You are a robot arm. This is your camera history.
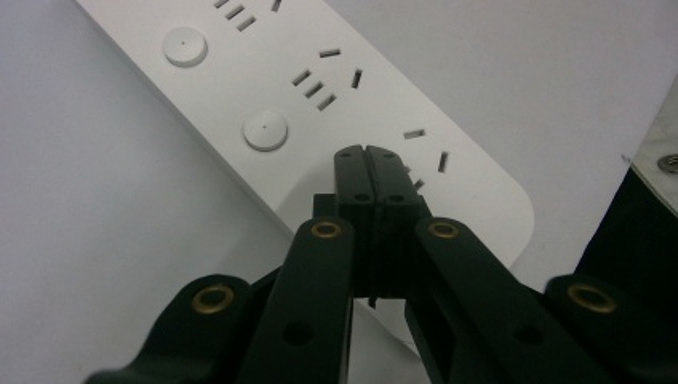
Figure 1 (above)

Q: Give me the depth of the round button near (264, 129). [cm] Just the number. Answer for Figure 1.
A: 11.5
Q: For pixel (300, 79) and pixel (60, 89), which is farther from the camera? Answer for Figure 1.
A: pixel (60, 89)
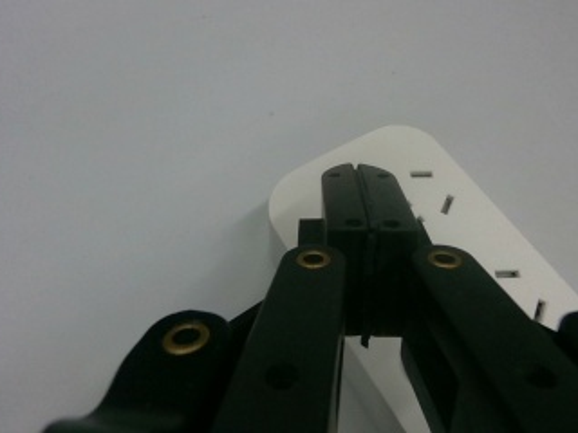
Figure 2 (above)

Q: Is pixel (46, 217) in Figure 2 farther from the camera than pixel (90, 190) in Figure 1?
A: Yep.
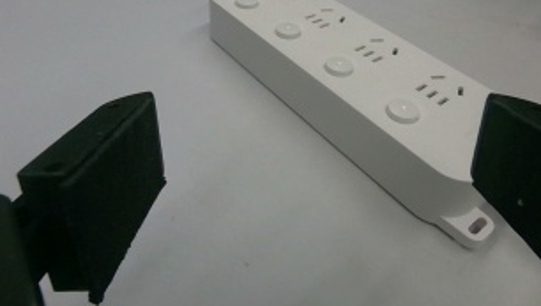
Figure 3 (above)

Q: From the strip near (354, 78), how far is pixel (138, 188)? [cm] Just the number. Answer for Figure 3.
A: 12.9
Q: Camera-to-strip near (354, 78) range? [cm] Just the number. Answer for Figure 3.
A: 18.7
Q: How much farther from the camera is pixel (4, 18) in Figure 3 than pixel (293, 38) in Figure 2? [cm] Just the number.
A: 7.4
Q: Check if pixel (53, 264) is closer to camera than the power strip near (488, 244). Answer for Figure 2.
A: Nope.
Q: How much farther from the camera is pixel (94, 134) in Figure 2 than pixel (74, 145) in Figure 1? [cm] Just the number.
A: 4.1
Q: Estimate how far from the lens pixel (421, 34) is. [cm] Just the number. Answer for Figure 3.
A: 27.7
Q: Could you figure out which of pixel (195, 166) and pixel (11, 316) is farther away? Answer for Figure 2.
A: pixel (195, 166)
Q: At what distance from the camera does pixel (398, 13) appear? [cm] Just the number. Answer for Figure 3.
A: 29.7
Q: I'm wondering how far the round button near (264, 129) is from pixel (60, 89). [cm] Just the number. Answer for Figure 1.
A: 10.2
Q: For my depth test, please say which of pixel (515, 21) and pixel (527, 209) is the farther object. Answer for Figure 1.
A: pixel (515, 21)
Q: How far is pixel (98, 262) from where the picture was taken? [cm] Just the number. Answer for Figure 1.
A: 13.2
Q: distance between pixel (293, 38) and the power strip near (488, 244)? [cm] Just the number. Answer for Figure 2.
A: 15.1
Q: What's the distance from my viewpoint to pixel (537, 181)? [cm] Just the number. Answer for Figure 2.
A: 16.3
